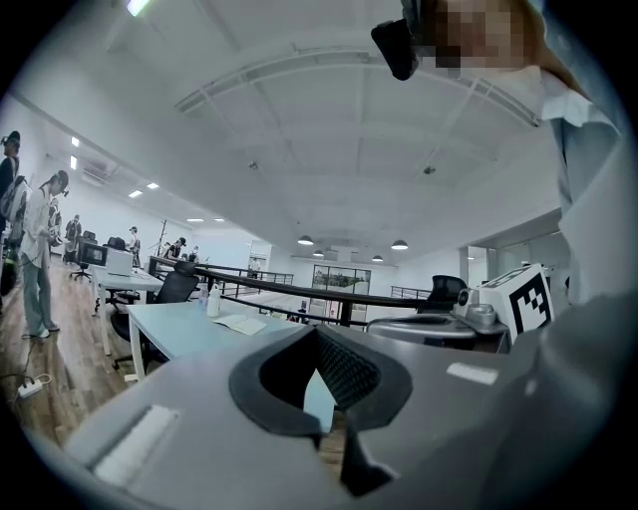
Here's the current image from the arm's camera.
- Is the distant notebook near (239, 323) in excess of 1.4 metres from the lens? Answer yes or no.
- No.
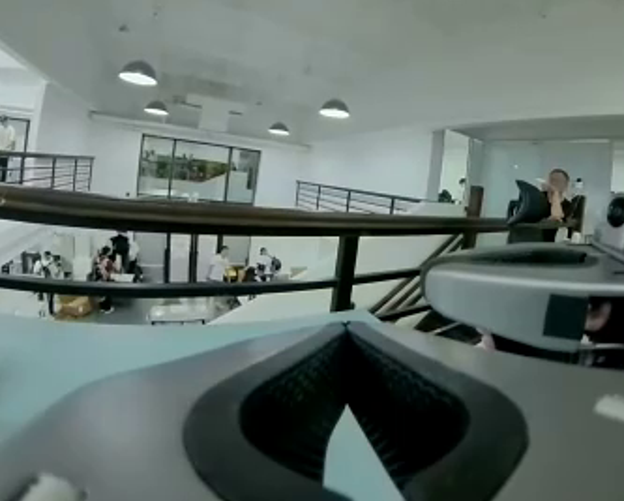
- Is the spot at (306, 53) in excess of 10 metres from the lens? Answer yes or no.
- No.
